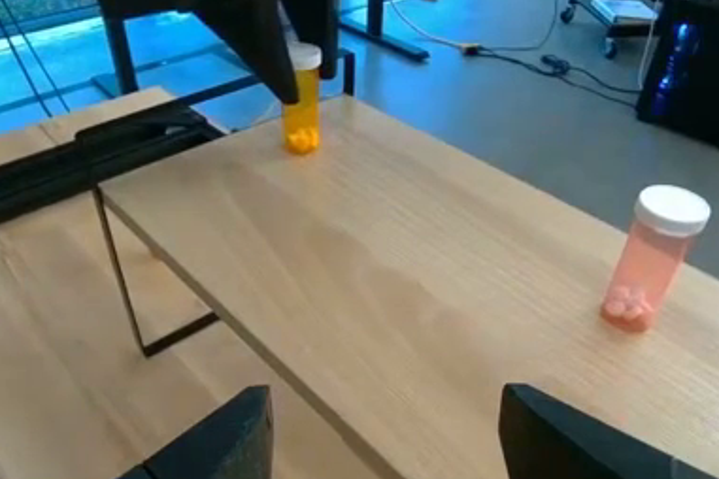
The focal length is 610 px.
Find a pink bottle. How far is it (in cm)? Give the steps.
Location: (672, 210)
Edge pixels: (615, 323), (683, 188)
Span in the image = √((683 - 615)² + (323 - 188)²) = 151 px
Real span ≈ 6.5 cm
Distance from the camera = focal length × real span / span in the image = 610 × 6.5 / 151 = 26.3 cm
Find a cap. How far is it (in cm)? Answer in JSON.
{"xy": [302, 51], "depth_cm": 38.0}
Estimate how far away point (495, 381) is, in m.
0.252
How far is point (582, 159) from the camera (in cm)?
229.7
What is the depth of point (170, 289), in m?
0.515
